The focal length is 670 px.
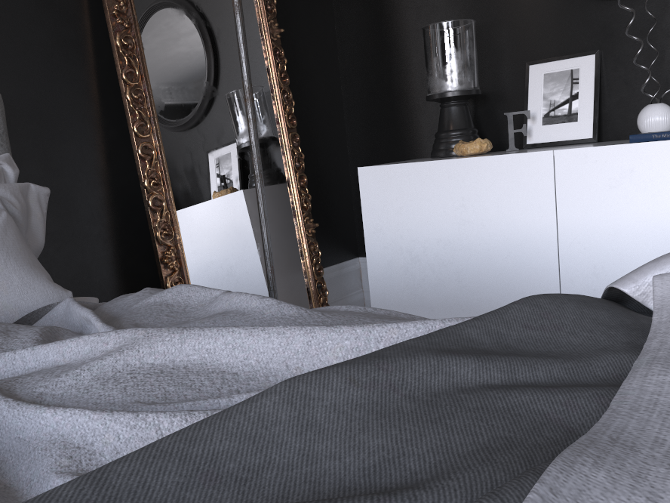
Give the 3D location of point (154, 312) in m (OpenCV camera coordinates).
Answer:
(-0.37, 0.12, 1.36)

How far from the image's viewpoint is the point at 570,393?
2.18 feet

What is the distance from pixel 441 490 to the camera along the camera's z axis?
48 cm

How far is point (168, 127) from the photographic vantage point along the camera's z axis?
2797 mm

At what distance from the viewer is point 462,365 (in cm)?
72

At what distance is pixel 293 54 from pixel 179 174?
114 cm

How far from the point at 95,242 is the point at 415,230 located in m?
1.36

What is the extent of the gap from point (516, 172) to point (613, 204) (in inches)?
15.3

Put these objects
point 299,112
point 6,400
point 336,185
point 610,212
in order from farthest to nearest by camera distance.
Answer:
1. point 336,185
2. point 299,112
3. point 610,212
4. point 6,400

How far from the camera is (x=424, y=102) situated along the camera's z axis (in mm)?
3599

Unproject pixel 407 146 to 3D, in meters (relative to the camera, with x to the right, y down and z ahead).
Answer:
(0.40, -0.58, 3.71)

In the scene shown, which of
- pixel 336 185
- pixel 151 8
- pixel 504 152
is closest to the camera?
pixel 151 8

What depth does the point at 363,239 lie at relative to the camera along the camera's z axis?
13.2 ft

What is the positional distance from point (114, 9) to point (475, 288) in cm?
185

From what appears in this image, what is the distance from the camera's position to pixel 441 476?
51 centimetres

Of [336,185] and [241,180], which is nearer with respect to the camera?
[241,180]

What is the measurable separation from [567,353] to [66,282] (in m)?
2.19

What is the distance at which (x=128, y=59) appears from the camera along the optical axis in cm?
265

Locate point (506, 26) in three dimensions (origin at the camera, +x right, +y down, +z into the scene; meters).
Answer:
(0.83, -1.08, 3.26)

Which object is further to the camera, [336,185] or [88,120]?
[336,185]

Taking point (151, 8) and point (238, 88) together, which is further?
point (238, 88)

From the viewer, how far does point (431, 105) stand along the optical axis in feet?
11.7

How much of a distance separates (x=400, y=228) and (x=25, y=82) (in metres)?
1.63
